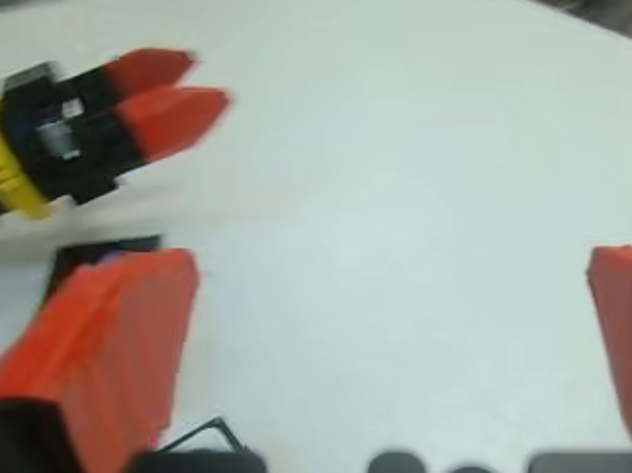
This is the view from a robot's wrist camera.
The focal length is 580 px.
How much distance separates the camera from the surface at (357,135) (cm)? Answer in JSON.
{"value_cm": 45.9}

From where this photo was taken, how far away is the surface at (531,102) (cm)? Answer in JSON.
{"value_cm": 49.1}

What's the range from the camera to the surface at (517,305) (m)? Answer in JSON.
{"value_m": 0.301}

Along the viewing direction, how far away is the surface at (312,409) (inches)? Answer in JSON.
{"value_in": 10.1}

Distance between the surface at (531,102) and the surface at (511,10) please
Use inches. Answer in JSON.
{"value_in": 9.3}

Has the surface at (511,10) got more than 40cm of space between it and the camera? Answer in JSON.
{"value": true}

